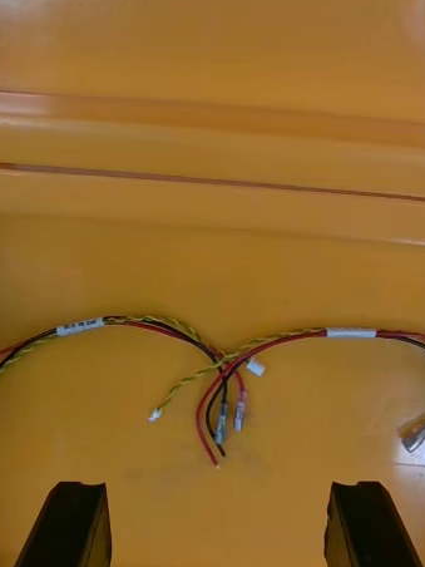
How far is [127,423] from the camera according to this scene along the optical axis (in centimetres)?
26.6

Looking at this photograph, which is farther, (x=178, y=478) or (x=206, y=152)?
(x=178, y=478)

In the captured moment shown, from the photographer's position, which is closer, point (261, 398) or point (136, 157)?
point (136, 157)

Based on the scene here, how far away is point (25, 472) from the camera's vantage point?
283 mm

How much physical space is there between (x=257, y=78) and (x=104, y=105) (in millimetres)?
64

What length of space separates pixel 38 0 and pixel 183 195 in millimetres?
112

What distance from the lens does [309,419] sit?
26.0 centimetres

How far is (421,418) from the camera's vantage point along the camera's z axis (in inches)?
10.10

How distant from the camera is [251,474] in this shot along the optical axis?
275 millimetres

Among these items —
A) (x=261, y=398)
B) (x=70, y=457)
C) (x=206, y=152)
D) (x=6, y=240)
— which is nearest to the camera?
(x=206, y=152)

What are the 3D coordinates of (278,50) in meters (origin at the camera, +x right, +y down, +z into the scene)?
(0.027, -0.095, 0.196)

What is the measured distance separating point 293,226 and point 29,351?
0.16 m

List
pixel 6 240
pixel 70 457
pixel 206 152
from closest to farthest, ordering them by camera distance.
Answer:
pixel 206 152, pixel 6 240, pixel 70 457

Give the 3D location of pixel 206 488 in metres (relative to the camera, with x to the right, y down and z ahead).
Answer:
(-0.003, 0.113, 0.280)

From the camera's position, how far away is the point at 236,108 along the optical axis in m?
0.20

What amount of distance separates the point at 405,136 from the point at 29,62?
15.6 centimetres

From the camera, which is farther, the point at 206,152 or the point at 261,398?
the point at 261,398

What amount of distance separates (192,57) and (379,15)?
7.6 centimetres

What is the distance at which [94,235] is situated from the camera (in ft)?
0.75

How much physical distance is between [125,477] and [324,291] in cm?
15.2

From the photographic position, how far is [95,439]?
272mm

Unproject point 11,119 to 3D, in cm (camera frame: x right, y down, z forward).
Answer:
(-6.2, -5.1, 15.1)

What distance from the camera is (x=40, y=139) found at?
0.15m
